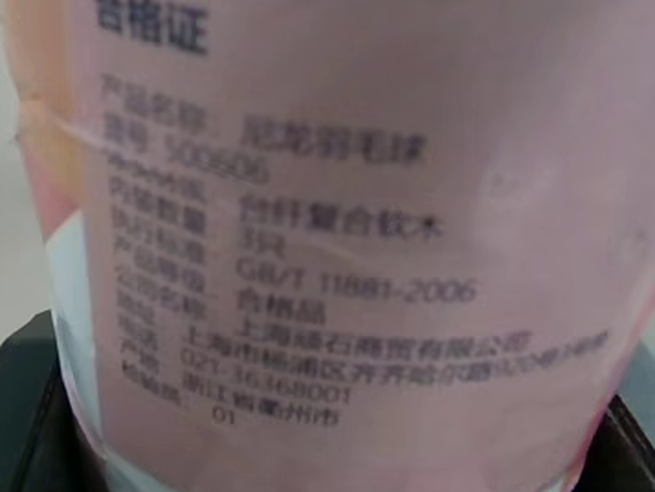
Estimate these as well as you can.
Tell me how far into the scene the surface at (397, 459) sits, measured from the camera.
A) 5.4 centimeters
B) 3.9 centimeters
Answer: A
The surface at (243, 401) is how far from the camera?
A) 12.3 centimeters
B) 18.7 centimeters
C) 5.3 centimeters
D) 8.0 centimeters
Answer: C
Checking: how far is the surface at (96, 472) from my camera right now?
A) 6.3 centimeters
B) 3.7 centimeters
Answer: A
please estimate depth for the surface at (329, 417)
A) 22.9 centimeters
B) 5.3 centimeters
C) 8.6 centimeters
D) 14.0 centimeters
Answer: B
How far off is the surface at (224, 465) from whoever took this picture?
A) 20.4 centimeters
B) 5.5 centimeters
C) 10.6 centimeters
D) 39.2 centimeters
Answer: B
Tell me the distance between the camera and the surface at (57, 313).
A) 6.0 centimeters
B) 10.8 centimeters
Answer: A
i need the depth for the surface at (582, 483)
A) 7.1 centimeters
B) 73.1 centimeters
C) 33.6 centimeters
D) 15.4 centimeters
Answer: A
